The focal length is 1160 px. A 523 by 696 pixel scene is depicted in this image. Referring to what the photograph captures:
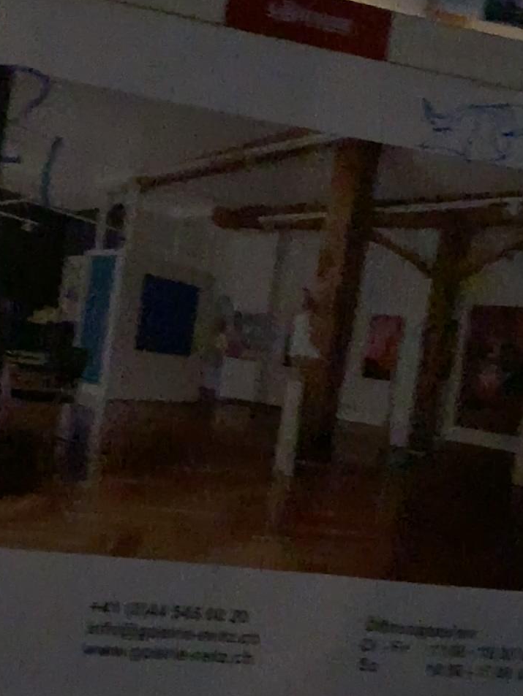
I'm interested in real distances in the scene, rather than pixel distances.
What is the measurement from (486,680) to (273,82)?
6.50 feet

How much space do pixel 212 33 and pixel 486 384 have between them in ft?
4.40

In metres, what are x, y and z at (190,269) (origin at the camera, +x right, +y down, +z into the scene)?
(-0.20, -0.22, 3.29)

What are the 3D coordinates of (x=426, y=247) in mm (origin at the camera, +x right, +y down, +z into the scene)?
(492, -300, 3533)

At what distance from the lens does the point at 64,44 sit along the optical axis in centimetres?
313

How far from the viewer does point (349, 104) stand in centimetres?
343

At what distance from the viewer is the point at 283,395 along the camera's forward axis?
3.41m

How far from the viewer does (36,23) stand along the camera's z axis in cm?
312

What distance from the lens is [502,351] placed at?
3.64 metres

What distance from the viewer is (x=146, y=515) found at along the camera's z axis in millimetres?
3303

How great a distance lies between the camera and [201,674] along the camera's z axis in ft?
11.1

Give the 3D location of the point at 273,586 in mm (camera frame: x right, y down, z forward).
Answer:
(34, 710, 3438)

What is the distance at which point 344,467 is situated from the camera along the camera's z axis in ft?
11.4

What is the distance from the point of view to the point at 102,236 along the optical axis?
319cm
